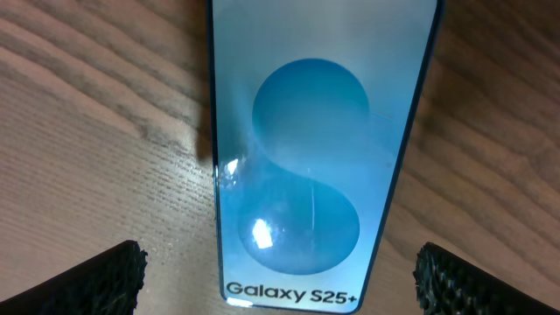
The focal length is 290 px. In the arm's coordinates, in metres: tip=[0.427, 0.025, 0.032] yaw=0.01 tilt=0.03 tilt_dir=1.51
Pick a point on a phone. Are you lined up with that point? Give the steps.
Phone: at (319, 60)
Going straight down, the gripper lands at: (279, 207)
Offset right in the image ≈ 0.013 m
Offset up in the image ≈ 0.061 m
Image right, in the arm's axes = (cos(yaw), sin(yaw)) = (cos(0.01), sin(0.01)) = (1.000, 0.010)
Image up, in the arm's axes = (-sin(yaw), cos(yaw)) = (-0.010, 1.000)
Move = offset right · image right + offset up · image up = 0.013 · (1.000, 0.010) + 0.061 · (-0.010, 1.000) = (0.012, 0.061) m
New position = tip + move = (0.427, 0.025) + (0.012, 0.061) = (0.439, 0.086) m
Distance to move = √(0.012² + 0.061²) = 0.062 m
Lined up (within 0.02 m)? 0.062 ≥ 0.02, so no
